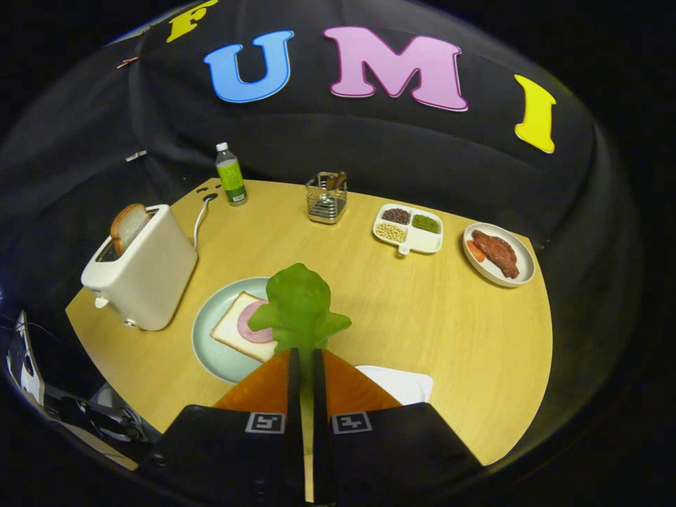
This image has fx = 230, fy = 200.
> wooden table visible?
yes
> What distance separates the toasted slice located at (127, 227) from the camera? A rough figure will do. Answer in a sentence.
From where the picture was taken, the toasted slice located at (127, 227) is about 26 centimeters away.
> Point to the white toaster.
(144, 270)
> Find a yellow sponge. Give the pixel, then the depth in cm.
I can't tell, because I don't see any yellow sponge.
> Compute the depth of the spot at pixel (192, 157) in camera coordinates. A rough figure will do. Answer in a sentence.
The distance from the camera to the spot at pixel (192, 157) is 74 centimeters.
